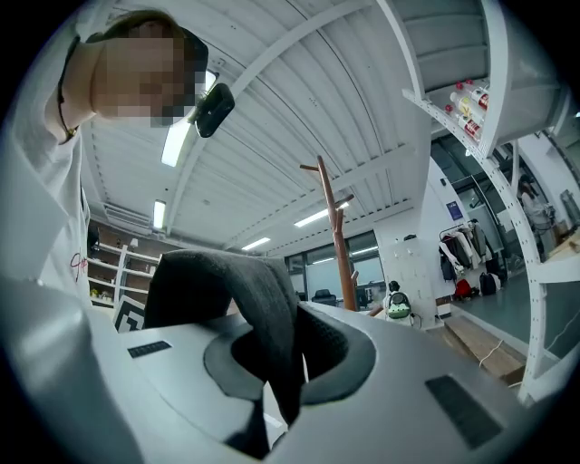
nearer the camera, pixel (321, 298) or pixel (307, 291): pixel (321, 298)
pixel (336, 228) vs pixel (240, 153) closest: pixel (336, 228)
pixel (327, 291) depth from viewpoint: 8.7 ft
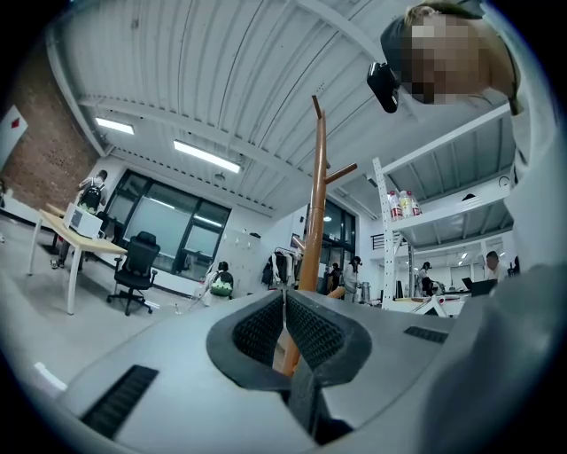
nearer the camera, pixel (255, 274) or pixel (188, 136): pixel (188, 136)
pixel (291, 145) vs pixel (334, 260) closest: pixel (291, 145)
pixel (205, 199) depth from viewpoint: 11.4 ft
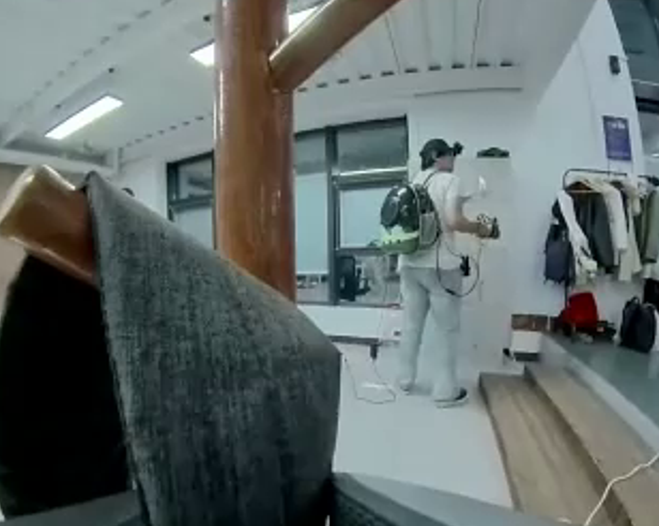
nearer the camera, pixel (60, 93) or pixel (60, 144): pixel (60, 93)
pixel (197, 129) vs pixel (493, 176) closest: pixel (493, 176)
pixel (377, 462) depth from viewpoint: 4.9 ft
